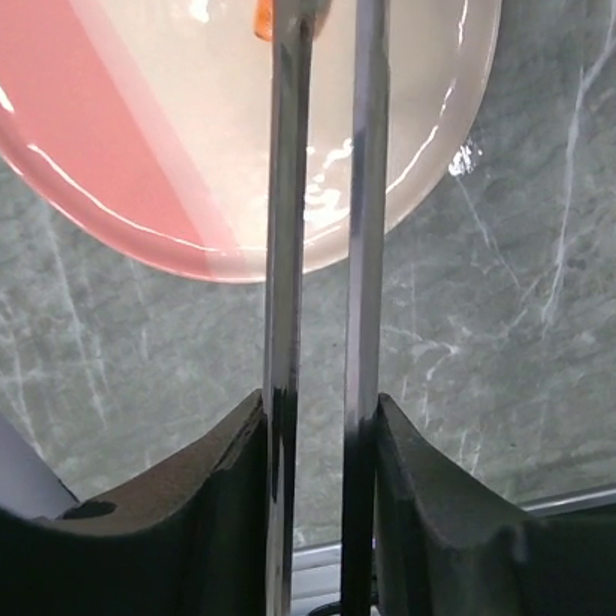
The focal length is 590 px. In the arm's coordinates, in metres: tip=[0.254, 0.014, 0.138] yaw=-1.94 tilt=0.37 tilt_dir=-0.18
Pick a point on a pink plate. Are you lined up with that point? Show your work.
Pink plate: pixel (117, 85)
Where the gripper would land: (355, 239)
Offset right in the picture ≈ -0.095 m
Offset up in the picture ≈ 0.060 m
Picture right, in the arm's axes = (cos(yaw), sin(yaw)) = (cos(-1.94), sin(-1.94)) = (-0.361, -0.933)
Picture up, in the arm's axes = (-sin(yaw), cos(yaw)) = (0.933, -0.361)
Move = offset right · picture right + offset up · picture up = -0.095 · (-0.361, -0.933) + 0.060 · (0.933, -0.361) = (0.090, 0.067) m
Target = tip + move = (0.254, 0.014) + (0.090, 0.067) = (0.344, 0.081) m
Distance to move = √(0.090² + 0.067²) = 0.112 m
Lined up (within 0.02 m)? 0.112 ≥ 0.02, so no
